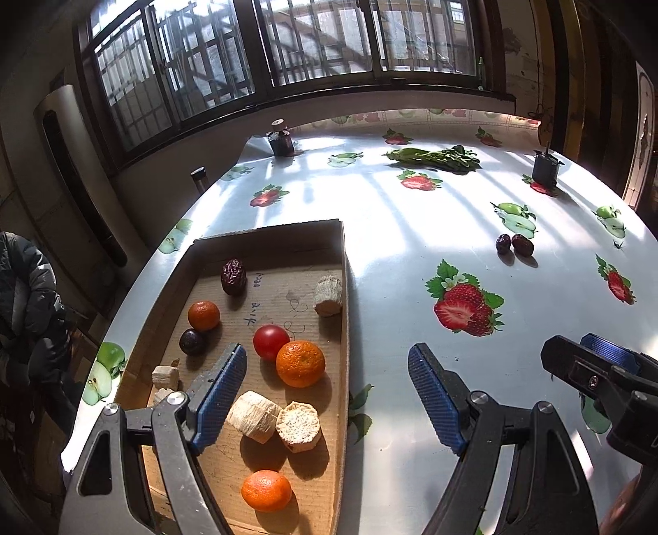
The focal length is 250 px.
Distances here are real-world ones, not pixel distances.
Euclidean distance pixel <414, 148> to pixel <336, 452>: 49.4cm.
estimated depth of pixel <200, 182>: 101.9cm.
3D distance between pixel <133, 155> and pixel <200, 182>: 101.1cm.
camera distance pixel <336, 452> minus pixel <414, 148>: -28.3cm.
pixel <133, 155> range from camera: 130.1cm.
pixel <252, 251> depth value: 30.2cm.
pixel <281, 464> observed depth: 14.1cm.
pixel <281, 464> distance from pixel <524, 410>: 15.6cm.
